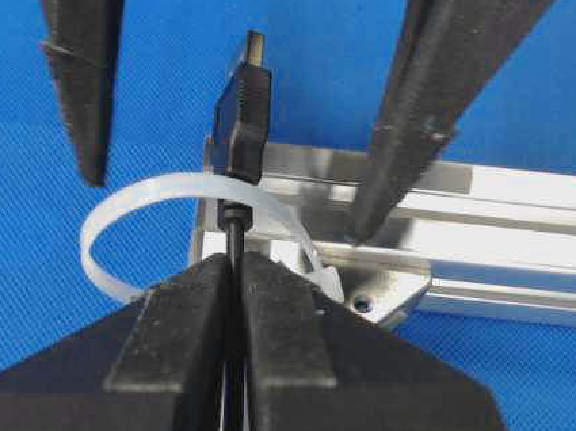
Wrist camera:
Of the two, the point at (x=269, y=270) and the point at (x=325, y=27), the farther is the point at (x=325, y=27).
From the point at (x=256, y=128) to the point at (x=487, y=145) it is 119 mm.
Seen from the camera, the point at (x=263, y=300) lies at a depth of 122 mm.
Looking at the point at (x=523, y=252) and the point at (x=487, y=145), the one further back is the point at (x=487, y=145).
Comparing the point at (x=149, y=262) with the point at (x=256, y=128), the nearer to the camera is the point at (x=256, y=128).
